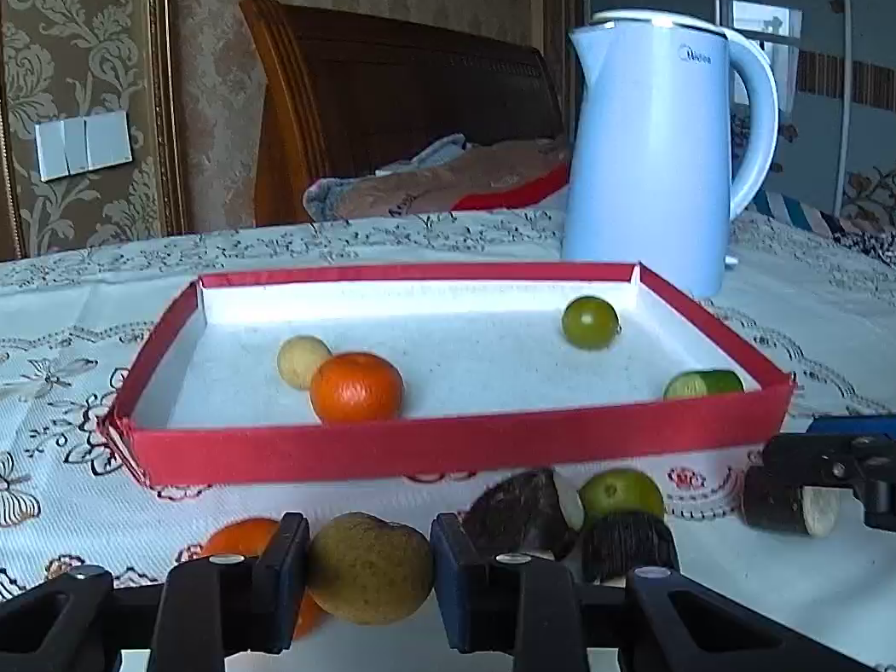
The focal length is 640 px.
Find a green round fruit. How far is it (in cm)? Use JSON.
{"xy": [591, 321], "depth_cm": 36.7}
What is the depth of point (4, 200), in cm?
81.8
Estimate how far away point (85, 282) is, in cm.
52.3
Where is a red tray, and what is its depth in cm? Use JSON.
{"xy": [444, 447], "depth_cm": 26.3}
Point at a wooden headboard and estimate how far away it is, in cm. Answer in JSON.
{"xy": [393, 90], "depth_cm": 153.4}
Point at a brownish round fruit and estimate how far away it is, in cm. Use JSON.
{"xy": [369, 568], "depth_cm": 13.5}
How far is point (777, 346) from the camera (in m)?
0.388
